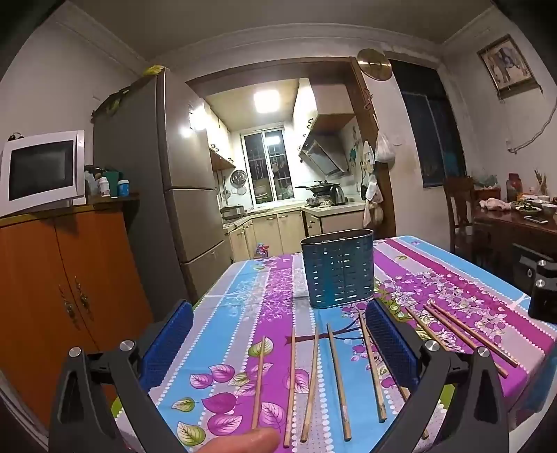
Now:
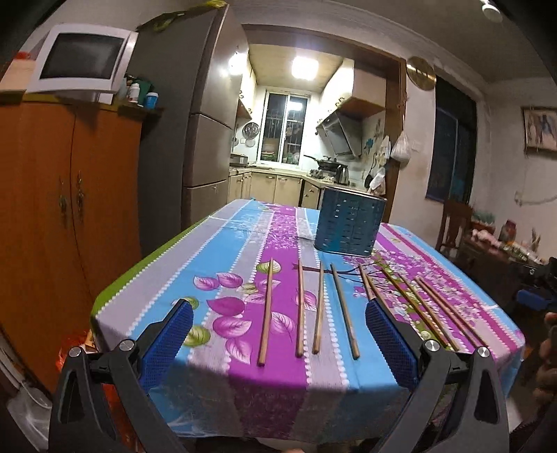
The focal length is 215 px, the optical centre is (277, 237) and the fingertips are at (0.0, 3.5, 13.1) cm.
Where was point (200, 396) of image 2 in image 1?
out of view
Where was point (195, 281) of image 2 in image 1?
[191, 380]
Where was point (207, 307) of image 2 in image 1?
[202, 407]
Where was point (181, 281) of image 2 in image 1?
[179, 382]
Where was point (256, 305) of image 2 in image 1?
[247, 398]
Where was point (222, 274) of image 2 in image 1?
[216, 367]
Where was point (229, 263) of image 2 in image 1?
[223, 352]
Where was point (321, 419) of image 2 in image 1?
out of view
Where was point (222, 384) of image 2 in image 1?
out of view
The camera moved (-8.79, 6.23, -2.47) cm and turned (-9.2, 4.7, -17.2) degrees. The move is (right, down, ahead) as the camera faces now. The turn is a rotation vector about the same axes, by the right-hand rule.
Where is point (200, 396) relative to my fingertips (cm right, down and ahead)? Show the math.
In image 1: out of view, so can't triangulate
Depth by eye: about 15.8 cm
Right of the camera: about -7.6 cm
Down from the camera: about 15.7 cm
Offset = (right, down, depth) - fingertips = (-7.6, 15.7, 15.8) - (0.0, 3.5, 13.1) = (-7.6, 12.2, 2.7) cm
Between the fingers? no
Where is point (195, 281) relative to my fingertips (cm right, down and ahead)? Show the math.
In image 1: (191, 380)
Lens distortion: too large to triangulate
Depth by eye: about 30.2 cm
Right of the camera: about -12.4 cm
Down from the camera: about 6.6 cm
Offset = (right, down, depth) - fingertips = (-12.4, 6.6, 30.2) - (0.0, 3.5, 13.1) = (-12.4, 3.1, 17.1) cm
Between the fingers? no
